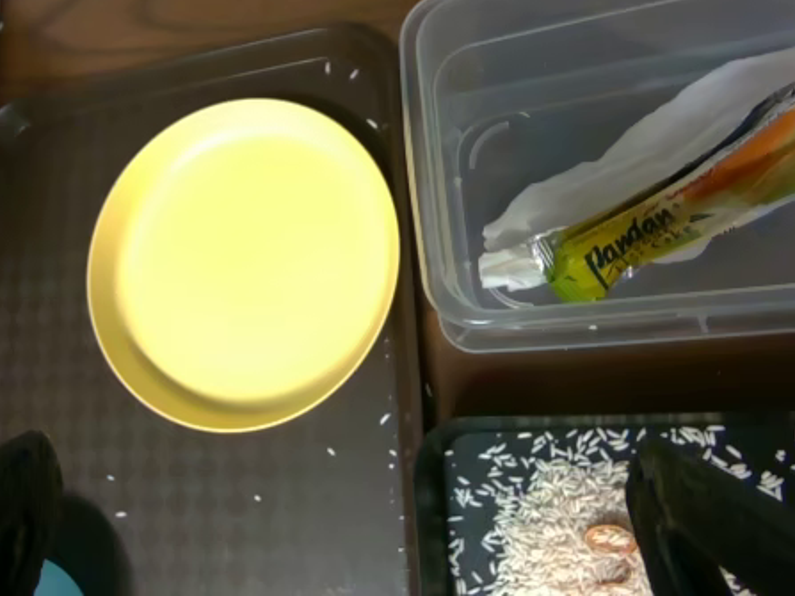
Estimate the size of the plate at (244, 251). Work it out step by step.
True size ≈ 18.6 cm
Edge pixels: (243, 100), (243, 429)
Apparent size = 429 − 100 = 329 px
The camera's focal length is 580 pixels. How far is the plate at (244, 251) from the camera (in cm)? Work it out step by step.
Distance = focal length × true size ÷ apparent size = 580 × 18.6 ÷ 329 = 32.8 cm
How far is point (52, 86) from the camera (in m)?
0.407
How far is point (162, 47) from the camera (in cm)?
38.7
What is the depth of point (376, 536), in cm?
28.5
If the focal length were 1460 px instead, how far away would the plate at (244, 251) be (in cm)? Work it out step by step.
Distance = focal length × true size ÷ apparent size = 1460 × 18.6 ÷ 329 = 82.5 cm
